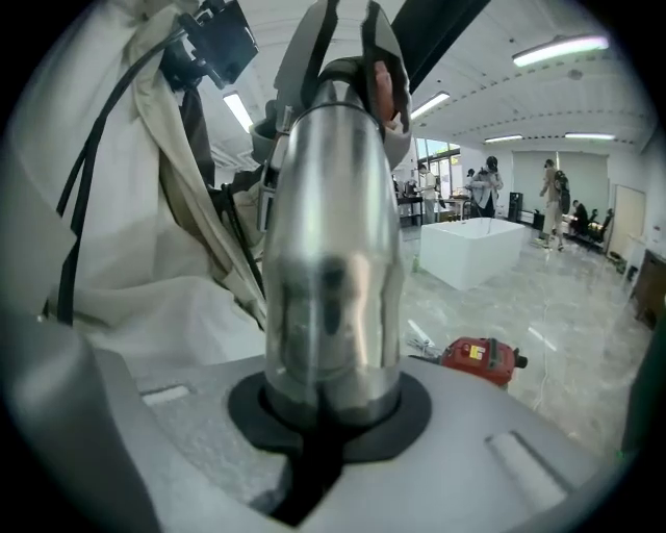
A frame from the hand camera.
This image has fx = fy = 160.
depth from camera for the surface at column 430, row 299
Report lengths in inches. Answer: ~54.5 in
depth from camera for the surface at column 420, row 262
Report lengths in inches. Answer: ~76.8 in
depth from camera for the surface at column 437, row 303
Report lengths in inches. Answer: ~51.3 in
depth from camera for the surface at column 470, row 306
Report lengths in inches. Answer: ~45.2 in
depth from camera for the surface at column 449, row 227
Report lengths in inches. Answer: ~66.6 in
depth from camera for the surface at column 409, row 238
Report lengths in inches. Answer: ~126.0 in
